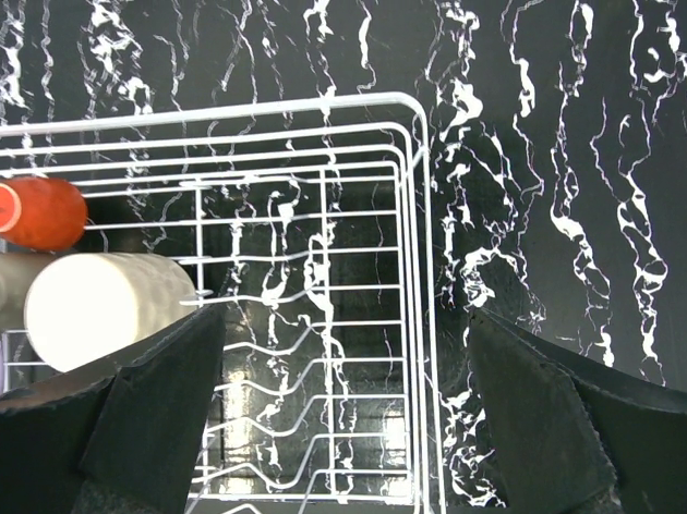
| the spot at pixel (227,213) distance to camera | 39.4 cm |
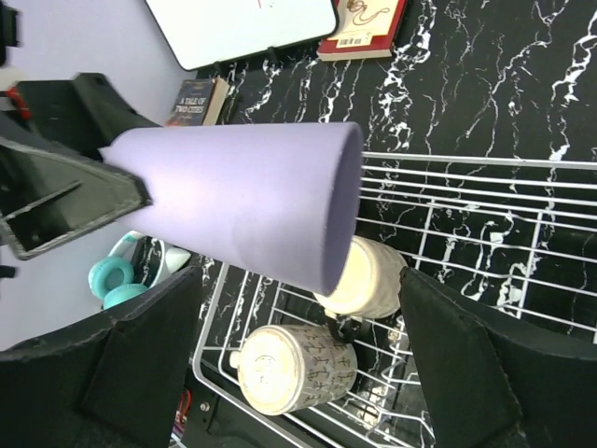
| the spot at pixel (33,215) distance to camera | 19.8 cm |
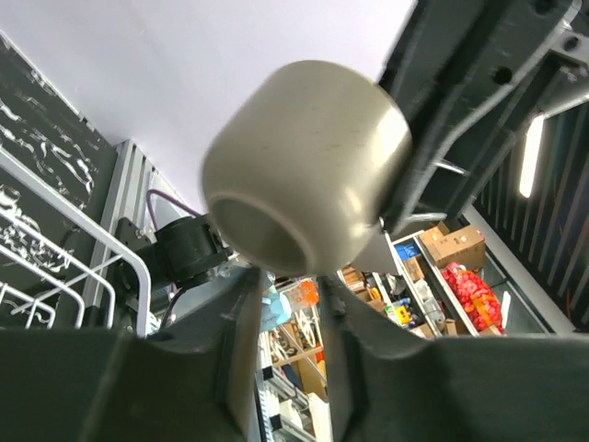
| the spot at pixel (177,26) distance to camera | 57.1 cm |
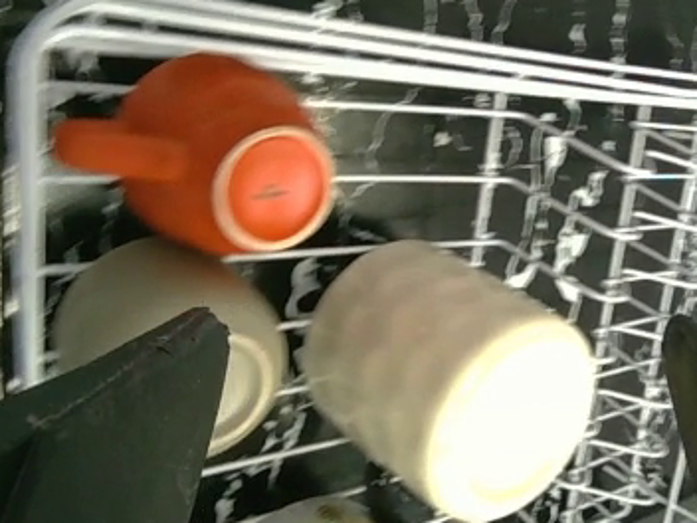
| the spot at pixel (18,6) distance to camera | 25.7 cm |
